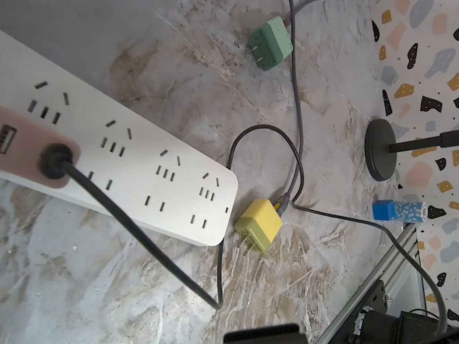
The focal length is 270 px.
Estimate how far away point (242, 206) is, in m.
0.319
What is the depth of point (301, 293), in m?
0.392
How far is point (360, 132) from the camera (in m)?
0.509
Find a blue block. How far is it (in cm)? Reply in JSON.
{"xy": [385, 205], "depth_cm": 53.8}
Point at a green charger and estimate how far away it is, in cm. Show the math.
Position in the image: (269, 42)
Endpoints: (252, 53), (289, 34)
Apparent size = sqrt((289 - 252)**2 + (53 - 34)**2) = 42 px
True size ~ 5.0 cm
Depth = focal length * true size / apparent size = 270 * 5.0 / 42 = 32.1 cm
